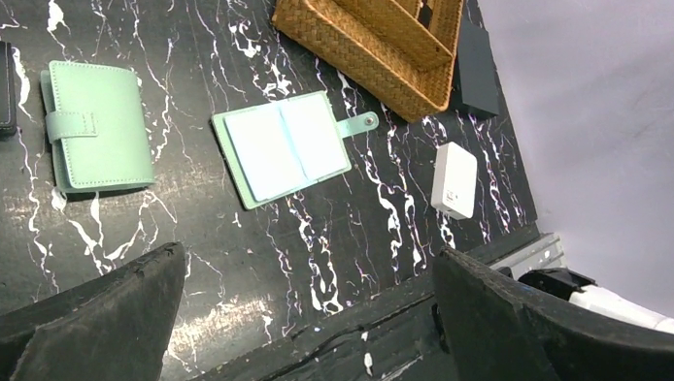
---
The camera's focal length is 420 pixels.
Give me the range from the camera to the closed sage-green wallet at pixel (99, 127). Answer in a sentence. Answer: That's 13.1 inches.
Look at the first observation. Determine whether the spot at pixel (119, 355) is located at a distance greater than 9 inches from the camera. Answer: Nope
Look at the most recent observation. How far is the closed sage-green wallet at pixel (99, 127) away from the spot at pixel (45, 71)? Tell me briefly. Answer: 2.5 inches
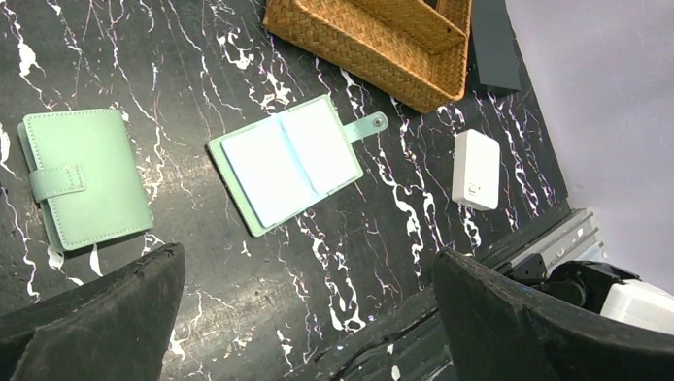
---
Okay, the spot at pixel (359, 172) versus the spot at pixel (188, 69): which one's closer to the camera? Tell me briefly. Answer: The spot at pixel (188, 69), by the look of it.
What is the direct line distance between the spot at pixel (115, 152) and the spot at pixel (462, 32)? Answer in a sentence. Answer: The distance is about 17.4 inches.
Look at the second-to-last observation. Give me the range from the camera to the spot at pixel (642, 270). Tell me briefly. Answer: Depth: 28.7 inches.
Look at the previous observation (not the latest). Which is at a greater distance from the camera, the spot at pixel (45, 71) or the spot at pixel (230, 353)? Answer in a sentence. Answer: The spot at pixel (230, 353) lies farther out.
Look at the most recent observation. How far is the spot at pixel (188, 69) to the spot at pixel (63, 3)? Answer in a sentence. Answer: My estimate is 4.5 inches.
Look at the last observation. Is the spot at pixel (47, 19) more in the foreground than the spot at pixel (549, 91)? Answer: Yep
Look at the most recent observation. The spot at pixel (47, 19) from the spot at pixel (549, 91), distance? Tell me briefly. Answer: Around 29.3 inches, point to point.
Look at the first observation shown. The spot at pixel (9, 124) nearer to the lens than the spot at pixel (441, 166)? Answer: Yep
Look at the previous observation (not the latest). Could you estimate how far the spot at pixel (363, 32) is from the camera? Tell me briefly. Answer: 23.5 inches.
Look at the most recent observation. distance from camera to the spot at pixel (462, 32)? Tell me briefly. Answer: 21.8 inches, roughly.
